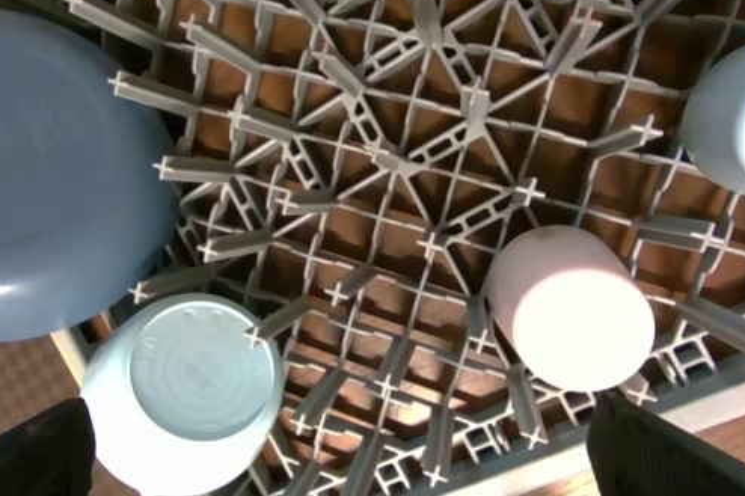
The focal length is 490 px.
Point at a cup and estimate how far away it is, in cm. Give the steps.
Pixel: (569, 305)
Opposite edges: (515, 348), (625, 271)
Apparent size = √((625 − 515)² + (348 − 271)²) = 134 px
Real size ≈ 5.6 cm
Distance = focal length × real size / apparent size = 490 × 5.6 / 134 = 20.5 cm
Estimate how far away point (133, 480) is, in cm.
26.0
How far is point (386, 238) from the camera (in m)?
0.328
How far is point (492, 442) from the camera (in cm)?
31.8
